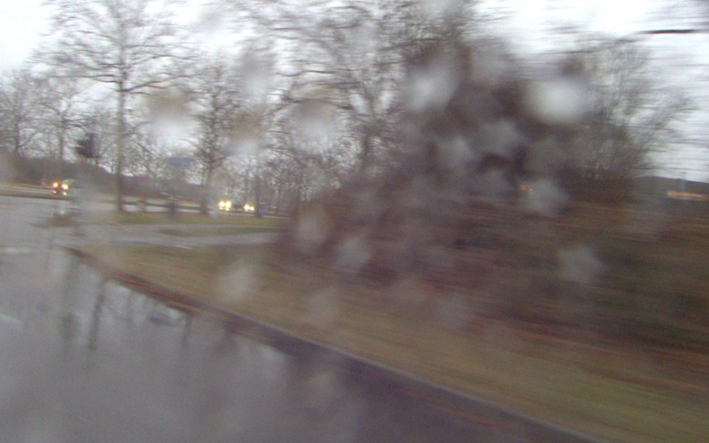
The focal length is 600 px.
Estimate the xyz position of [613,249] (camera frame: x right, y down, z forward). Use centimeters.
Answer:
(368, 38, 879)

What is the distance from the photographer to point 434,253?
32.9ft

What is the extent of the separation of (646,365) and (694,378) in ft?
1.53

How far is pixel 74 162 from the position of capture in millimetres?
25064

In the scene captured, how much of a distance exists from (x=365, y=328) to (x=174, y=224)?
20.0m

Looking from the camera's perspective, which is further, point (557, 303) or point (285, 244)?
point (285, 244)

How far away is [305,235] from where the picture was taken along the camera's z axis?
1315 centimetres

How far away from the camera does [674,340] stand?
23.3 ft

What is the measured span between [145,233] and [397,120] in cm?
1083

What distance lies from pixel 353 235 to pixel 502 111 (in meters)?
4.35

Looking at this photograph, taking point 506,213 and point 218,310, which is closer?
point 218,310

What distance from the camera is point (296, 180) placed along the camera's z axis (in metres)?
77.6

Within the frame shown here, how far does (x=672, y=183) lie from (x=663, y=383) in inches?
227

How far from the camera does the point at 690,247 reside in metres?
9.32

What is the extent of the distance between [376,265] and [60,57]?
971 inches

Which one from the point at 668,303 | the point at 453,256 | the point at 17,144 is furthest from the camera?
the point at 17,144

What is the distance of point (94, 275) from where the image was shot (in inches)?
426

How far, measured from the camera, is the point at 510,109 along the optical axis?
526 inches

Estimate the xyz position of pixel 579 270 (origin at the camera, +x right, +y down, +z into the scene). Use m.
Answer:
(3.24, 0.68, 8.89)

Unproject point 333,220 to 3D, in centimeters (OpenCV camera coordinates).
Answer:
(-42, -2, 1146)

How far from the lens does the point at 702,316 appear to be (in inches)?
290

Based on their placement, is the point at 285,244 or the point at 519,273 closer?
the point at 519,273

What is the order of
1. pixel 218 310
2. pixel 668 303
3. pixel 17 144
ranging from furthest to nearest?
pixel 17 144 > pixel 218 310 > pixel 668 303
